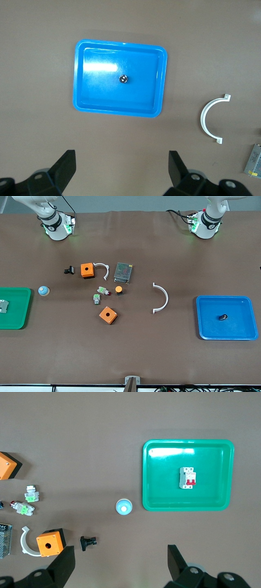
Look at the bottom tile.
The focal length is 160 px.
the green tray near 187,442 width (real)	0.332 m
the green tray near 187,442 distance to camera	0.563 m
